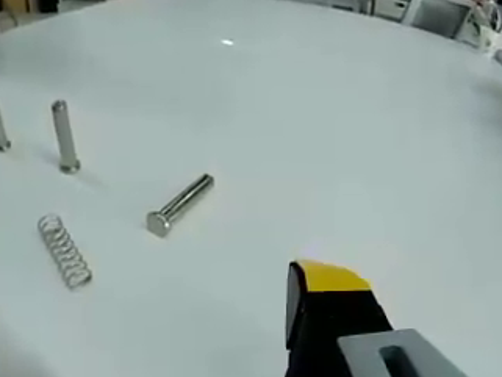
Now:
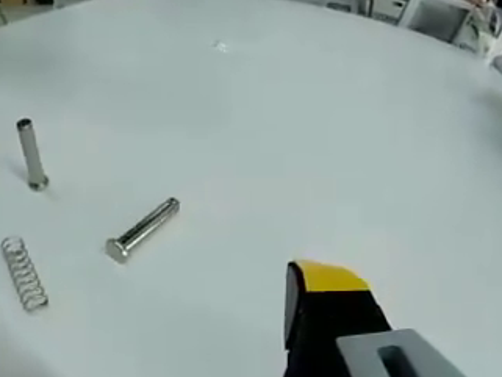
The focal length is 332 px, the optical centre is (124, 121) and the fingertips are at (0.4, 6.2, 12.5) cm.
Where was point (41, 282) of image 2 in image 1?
[83, 257]
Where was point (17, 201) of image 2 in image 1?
[49, 184]
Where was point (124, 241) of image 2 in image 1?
[166, 213]
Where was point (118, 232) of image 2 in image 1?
[157, 206]
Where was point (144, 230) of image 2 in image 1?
[184, 203]
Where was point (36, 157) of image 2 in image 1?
[69, 139]
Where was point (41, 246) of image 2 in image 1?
[77, 224]
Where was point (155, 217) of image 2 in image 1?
[191, 191]
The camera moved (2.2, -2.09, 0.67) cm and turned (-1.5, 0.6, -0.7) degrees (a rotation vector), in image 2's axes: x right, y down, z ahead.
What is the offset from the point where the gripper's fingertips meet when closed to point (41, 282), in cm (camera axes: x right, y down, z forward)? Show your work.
In image 1: (83, 257)
Lens distortion: too large to triangulate
Depth by eye ≈ 18.0 cm
Right of the camera ≈ -5.0 cm
Down from the camera ≈ 9.8 cm
From the fingertips = (right, down, depth) - fingertips = (-5.0, 9.8, 18.0) - (0.4, 6.2, 12.5) = (-5.4, 3.6, 5.5) cm
Is that point where the fingertips would close? no
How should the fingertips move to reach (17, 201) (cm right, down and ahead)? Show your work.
In image 1: (49, 184)
Lens distortion: too large to triangulate
Depth by eye ≈ 24.3 cm
Right of the camera ≈ -8.3 cm
Down from the camera ≈ 6.2 cm
From the fingertips = (right, down, depth) - fingertips = (-8.3, 6.2, 24.3) - (0.4, 6.2, 12.5) = (-8.7, 0.0, 11.8) cm
Is that point where the fingertips would close? no
